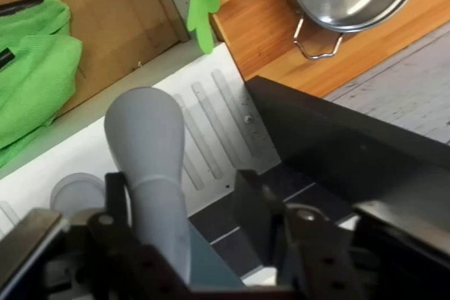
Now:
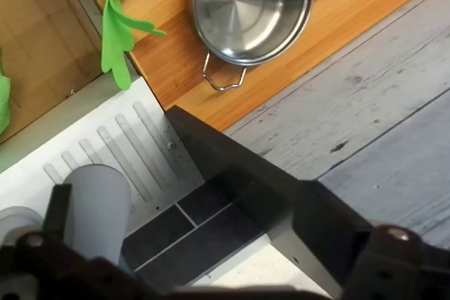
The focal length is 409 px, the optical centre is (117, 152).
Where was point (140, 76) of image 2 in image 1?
[222, 42]
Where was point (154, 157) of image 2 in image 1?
[229, 131]
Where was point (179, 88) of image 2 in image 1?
[262, 57]
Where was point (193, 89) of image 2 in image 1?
[278, 59]
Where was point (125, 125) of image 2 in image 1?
[202, 95]
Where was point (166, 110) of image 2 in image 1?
[247, 80]
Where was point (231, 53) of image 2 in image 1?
[327, 19]
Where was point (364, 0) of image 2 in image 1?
out of view
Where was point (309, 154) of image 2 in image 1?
[419, 128]
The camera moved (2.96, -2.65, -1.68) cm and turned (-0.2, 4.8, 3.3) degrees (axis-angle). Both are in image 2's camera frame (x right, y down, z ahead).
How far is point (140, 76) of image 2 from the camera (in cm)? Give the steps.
Match in image 1: (222, 42)
Lens distortion: small
Without the rotation = (222, 42) rotated by (0.2, -4.8, -3.3) degrees = (180, 38)
Disparity in x = 180 − 140 = 40 px
Pixels from centre = 180 − 117 = 63 px
Depth = (focal length × move right − pixels from centre × move ahead) ÷ disparity = (409 × 2.96 − 63 × (-1.68)) ÷ 40 = (1210.64 − (-105.84)) ÷ 40 = 1316.48 ÷ 40 = 32.9 cm
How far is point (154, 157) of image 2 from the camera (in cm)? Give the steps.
Match in image 1: (229, 131)
Lens distortion: small
Without the rotation = (229, 131) rotated by (0.2, -4.8, -3.3) degrees = (192, 125)
Disparity in x = 192 − 154 = 38 px
Pixels from centre = 192 − 117 = 75 px
Depth = (focal length × move right − pixels from centre × move ahead) ÷ disparity = (409 × 2.96 − 75 × (-1.68)) ÷ 38 = (1210.64 − (-126)) ÷ 38 = 1336.64 ÷ 38 = 35.2 cm
